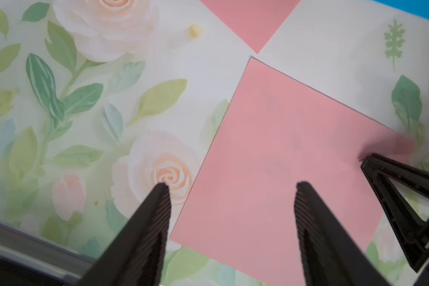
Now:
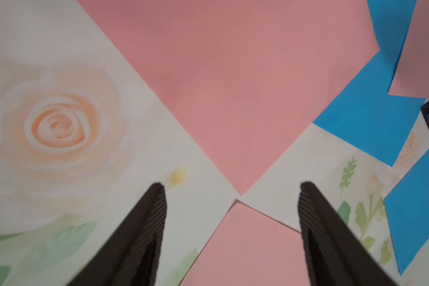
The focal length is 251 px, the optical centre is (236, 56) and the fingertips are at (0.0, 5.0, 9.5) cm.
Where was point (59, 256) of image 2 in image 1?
[127, 83]
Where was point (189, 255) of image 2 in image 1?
[221, 103]
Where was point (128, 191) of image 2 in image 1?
[161, 40]
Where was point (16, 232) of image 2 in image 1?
[103, 61]
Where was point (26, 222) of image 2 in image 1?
[106, 55]
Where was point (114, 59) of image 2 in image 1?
out of view
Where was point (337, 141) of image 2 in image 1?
[362, 1]
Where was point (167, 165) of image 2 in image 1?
[186, 22]
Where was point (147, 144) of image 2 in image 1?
[167, 5]
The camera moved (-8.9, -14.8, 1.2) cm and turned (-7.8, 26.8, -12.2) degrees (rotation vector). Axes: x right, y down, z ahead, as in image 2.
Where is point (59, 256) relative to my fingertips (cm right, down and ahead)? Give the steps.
Match in image 1: (127, 83)
Lens distortion: small
Corrected for the turn = (127, 83) rotated by (7.8, -26.8, 12.2) degrees = (-67, 2)
Parallax in y = 2 - 256 = -254 px
Pixels from centre = 2 - 56 = -54 px
Depth = (focal length * move down - pixels from centre * move ahead) / parallax = (251 * (-14.8) - (-54) * 1.2) / (-254) = (-3714.8 - (-64.8)) / (-254) = -3650 / (-254) = 14.4 cm
Right of the camera ~ -10.1 cm
Down from the camera ~ 10.8 cm
From the fingertips = (right, down, depth) - fingertips = (-10.1, 10.8, 14.4) - (0.0, 5.0, 9.5) = (-10.1, 5.8, 4.9) cm
Between the fingers? no
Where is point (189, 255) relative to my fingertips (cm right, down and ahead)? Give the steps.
Match in image 1: (221, 103)
Lens distortion: small
Corrected for the turn = (221, 103) rotated by (7.8, -26.8, 12.2) degrees = (84, 54)
Parallax in y = 54 - 255 = -201 px
Pixels from centre = 54 - 56 = -2 px
Depth = (focal length * move down - pixels from centre * move ahead) / parallax = (251 * (-14.8) - (-2) * 1.2) / (-201) = (-3714.8 - (-2.4)) / (-201) = -3712.4 / (-201) = 18.5 cm
Right of the camera ~ -3.5 cm
Down from the camera ~ 13.8 cm
From the fingertips = (right, down, depth) - fingertips = (-3.5, 13.8, 18.5) - (0.0, 5.0, 9.5) = (-3.5, 8.8, 9.0) cm
Between the fingers? no
